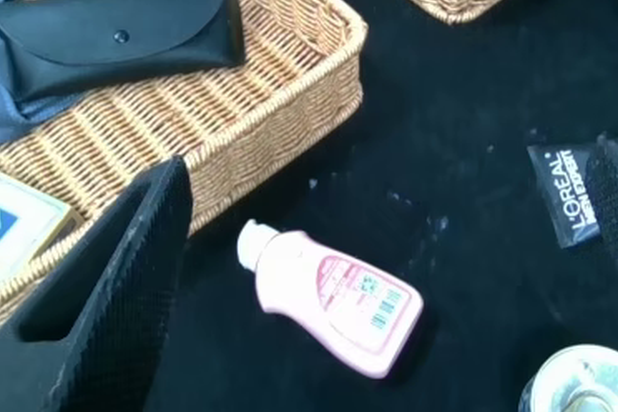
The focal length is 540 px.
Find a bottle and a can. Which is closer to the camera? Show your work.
Bottle: pixel (349, 303), depth ≈ 29.2 cm
Can: pixel (593, 411), depth ≈ 26.0 cm
Comparison: 26.0 < 29.2
Closer to the camera: can
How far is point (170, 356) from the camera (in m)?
0.309
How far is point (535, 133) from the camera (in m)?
0.382
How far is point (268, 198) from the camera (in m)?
0.360
